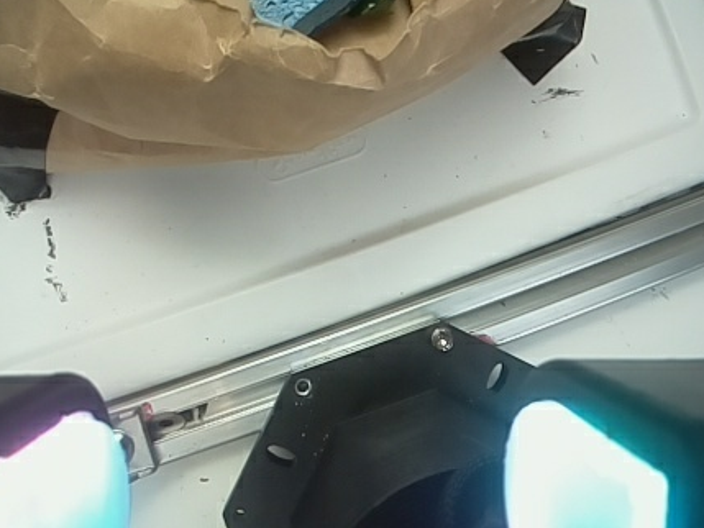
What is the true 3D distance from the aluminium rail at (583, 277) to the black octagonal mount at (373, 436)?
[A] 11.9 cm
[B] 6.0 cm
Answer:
A
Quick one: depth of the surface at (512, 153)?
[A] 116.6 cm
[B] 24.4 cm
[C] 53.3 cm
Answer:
B
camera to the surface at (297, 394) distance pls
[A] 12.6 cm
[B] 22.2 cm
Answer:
B
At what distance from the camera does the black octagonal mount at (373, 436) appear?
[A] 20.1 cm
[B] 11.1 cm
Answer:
A
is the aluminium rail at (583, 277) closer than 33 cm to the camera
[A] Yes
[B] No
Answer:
A
